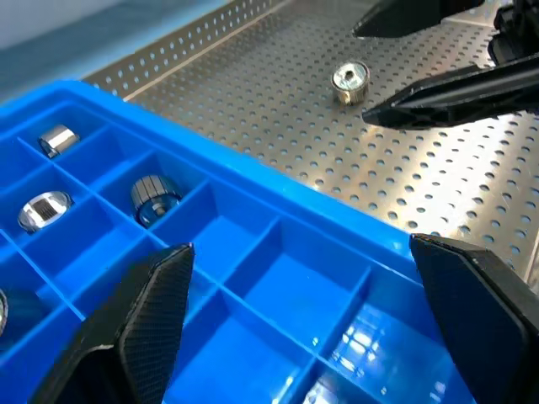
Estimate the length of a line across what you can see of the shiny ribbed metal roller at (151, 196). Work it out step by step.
Physical span ≈ 3.0 cm
Opposite edges: (134, 210), (171, 181)
Span in the image = √((171 − 134)² + (210 − 181)²) = 47 px
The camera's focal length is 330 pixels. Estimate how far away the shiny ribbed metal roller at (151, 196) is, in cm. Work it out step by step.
Distance from the camera = focal length × physical span / span in the image = 330 × 3.0 / 47 = 21.1 cm
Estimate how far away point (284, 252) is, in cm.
21.3
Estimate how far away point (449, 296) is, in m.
0.082
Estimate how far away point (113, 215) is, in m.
0.209
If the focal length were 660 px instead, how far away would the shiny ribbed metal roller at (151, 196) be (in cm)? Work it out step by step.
Distance from the camera = focal length × physical span / span in the image = 660 × 3.0 / 47 = 42.1 cm
